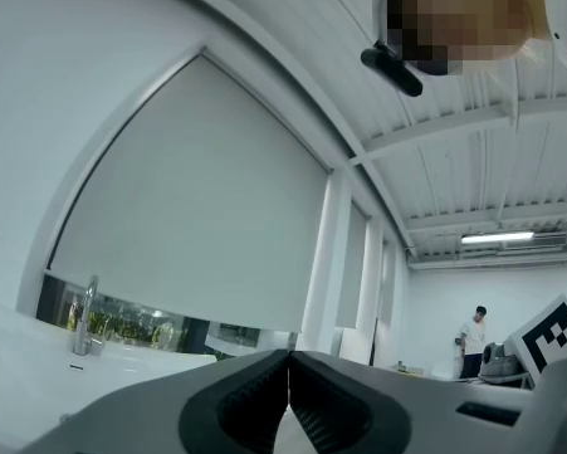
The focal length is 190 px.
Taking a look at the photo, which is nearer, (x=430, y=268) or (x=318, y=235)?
(x=318, y=235)

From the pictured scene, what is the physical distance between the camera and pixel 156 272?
0.755 m

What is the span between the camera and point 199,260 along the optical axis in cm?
90.8

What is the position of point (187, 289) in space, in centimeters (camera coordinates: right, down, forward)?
(-47.0, 29.6, 83.9)

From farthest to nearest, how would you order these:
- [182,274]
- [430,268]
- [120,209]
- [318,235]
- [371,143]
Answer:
[430,268] → [371,143] → [318,235] → [182,274] → [120,209]

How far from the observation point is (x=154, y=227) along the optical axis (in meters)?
0.784

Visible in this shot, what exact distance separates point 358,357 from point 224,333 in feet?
5.019

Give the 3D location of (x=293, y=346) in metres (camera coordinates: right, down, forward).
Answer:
(0.092, 1.092, 1.532)

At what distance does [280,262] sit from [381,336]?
89.21 inches

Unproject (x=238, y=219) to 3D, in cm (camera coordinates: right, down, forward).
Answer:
(-26.5, -4.7, 111.2)

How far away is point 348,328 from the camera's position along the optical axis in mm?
1991

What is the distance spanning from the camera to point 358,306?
2.054 meters

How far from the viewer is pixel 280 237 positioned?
133.0 centimetres

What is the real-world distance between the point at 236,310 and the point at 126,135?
3.527 ft

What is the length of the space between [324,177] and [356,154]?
41.1 centimetres

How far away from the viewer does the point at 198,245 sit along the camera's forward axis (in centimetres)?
91.8

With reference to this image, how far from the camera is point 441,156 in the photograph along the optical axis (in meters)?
1.752

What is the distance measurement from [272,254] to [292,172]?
0.693 m

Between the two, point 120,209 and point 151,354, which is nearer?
point 151,354

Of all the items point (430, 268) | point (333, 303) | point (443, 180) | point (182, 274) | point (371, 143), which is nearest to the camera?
point (182, 274)

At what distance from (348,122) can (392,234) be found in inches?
73.49

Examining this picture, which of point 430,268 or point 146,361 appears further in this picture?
point 430,268

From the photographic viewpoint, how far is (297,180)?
5.103 ft
